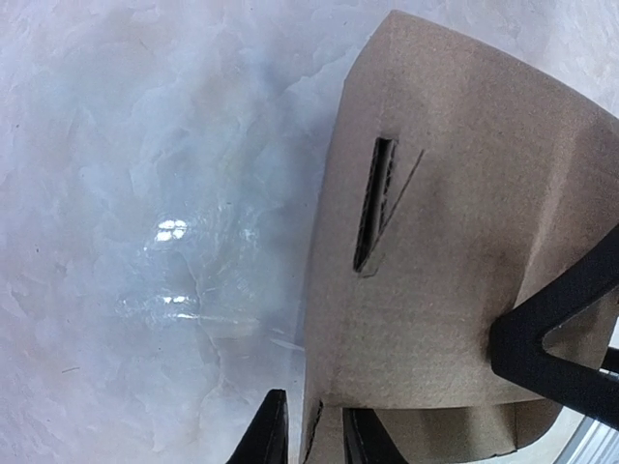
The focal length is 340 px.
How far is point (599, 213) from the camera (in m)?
0.081
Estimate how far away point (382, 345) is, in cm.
7.7
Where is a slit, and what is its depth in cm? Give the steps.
Location: (381, 169)
Opposite edges: (365, 261), (388, 139)
Size in pixels = √((388 − 365)² + (261 − 139)²) = 124 px
Actual size ≈ 2.7 cm
Depth = focal length × actual size ÷ size in pixels = 340 × 2.7 ÷ 124 = 7.4 cm
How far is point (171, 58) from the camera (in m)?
0.123
